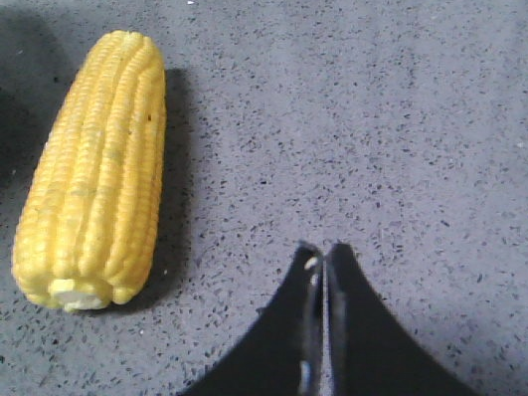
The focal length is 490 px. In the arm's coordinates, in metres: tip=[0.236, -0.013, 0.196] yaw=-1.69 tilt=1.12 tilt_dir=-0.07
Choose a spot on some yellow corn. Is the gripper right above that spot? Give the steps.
Yellow corn: pixel (87, 227)
Where the gripper would land: (350, 392)
Offset right in the image ≈ -0.090 m
Offset up in the image ≈ 0.049 m
Image right, in the arm's axes = (cos(yaw), sin(yaw)) = (cos(-1.69), sin(-1.69)) = (-0.119, -0.993)
Image up, in the arm's axes = (-sin(yaw), cos(yaw)) = (0.993, -0.119)
Move = offset right × image right + offset up × image up = -0.090 × (-0.119, -0.993) + 0.049 × (0.993, -0.119) = (0.059, 0.084) m
Goal = tip + move = (0.236, -0.013) + (0.059, 0.084) = (0.295, 0.071) m
Length of the move = √(0.059² + 0.084²) = 0.103 m
Lined up (within 0.02 m)? 0.103 ≥ 0.02, so no
